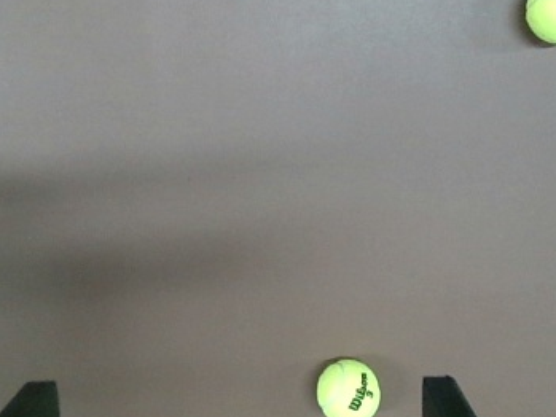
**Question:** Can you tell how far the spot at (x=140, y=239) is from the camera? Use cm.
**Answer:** About 68.3 centimetres.

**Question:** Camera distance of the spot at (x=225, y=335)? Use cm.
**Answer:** Estimated at 70.7 centimetres.

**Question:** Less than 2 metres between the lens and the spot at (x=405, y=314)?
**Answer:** yes

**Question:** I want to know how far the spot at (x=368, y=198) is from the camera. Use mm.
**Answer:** I'd estimate 664 millimetres.

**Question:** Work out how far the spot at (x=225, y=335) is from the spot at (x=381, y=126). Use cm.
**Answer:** I'd say 29.0 centimetres.

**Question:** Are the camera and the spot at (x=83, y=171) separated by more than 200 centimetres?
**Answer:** no

